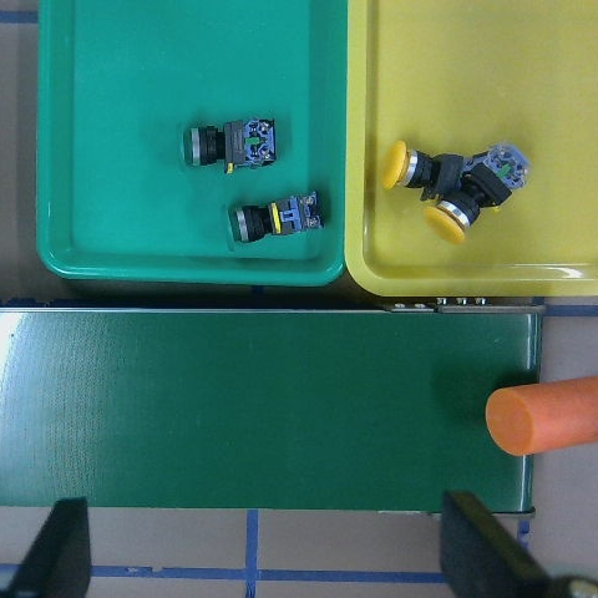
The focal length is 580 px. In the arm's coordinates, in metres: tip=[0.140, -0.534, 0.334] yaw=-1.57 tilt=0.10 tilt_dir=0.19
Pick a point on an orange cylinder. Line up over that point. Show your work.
Orange cylinder: pixel (532, 417)
Where the gripper would land: (242, 371)
Error right in the image ~ 0.201 m
Error up in the image ~ -0.032 m
Image right, in the arm's axes = (cos(yaw), sin(yaw)) = (cos(-1.57), sin(-1.57)) = (0.001, -1.000)
Image up, in the arm's axes = (-sin(yaw), cos(yaw)) = (1.000, 0.001)
Move = error right * image right + error up * image up = 0.201 * (0.001, -1.000) + (-0.032) * (1.000, 0.001) = (-0.032, -0.201) m
Goal = tip + move = (0.140, -0.534) + (-0.032, -0.201) = (0.108, -0.735) m
Distance to move = sqrt((-0.032)**2 + (-0.201)**2) = 0.204 m
Already lined up (within 0.02 m)? 0.204 >= 0.02, so no
